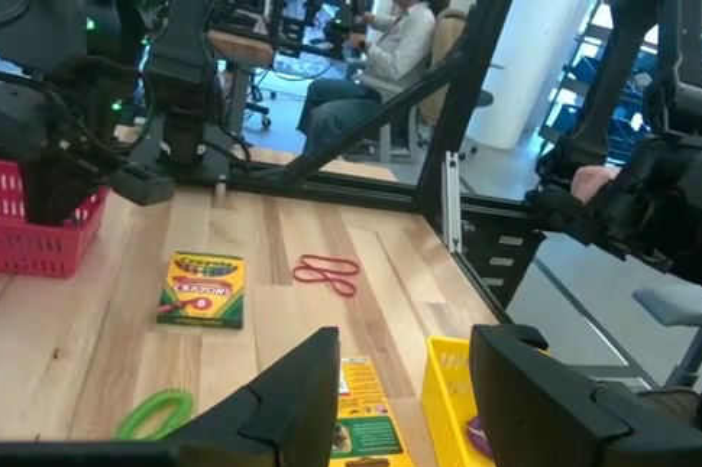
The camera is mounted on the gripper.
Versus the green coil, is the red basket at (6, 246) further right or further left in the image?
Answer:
Left.
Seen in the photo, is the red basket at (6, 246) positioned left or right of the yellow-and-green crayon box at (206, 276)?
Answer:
Left.
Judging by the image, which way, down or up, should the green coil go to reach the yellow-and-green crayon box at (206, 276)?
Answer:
Up.
